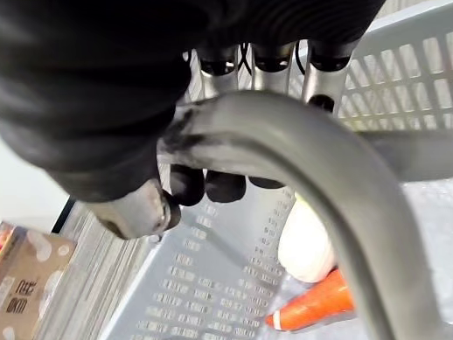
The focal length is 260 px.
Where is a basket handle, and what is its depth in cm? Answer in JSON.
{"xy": [315, 154], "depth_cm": 6.7}
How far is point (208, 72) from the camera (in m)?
0.12
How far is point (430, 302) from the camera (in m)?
0.07
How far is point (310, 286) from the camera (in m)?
0.33
